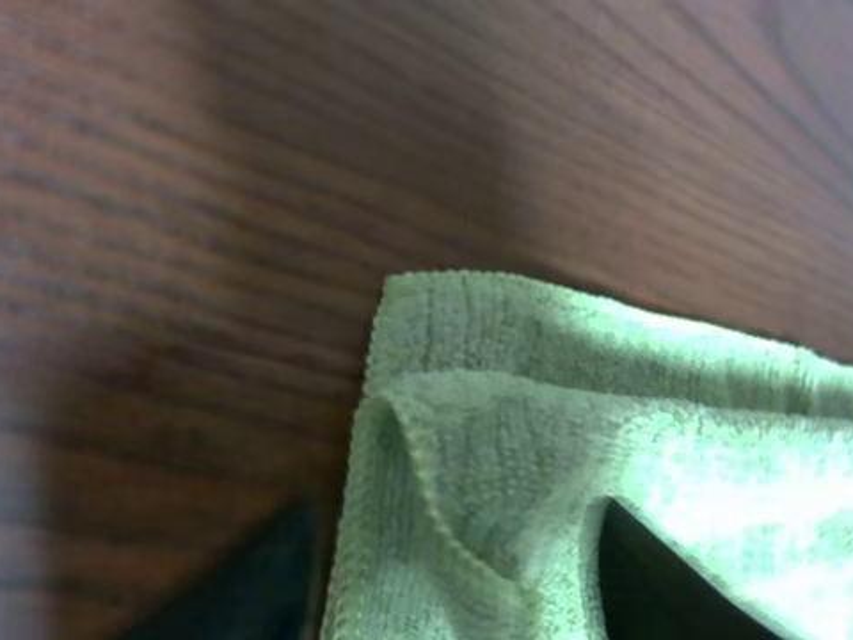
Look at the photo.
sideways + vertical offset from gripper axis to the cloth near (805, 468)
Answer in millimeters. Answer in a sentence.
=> The sideways and vertical offset from the gripper's axis to the cloth near (805, 468) is 95 millimeters to the right and 29 millimeters down.
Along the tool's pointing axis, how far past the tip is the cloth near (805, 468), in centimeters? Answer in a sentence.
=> The approach-axis offset between the TCP and the cloth near (805, 468) is 4.9 centimeters.
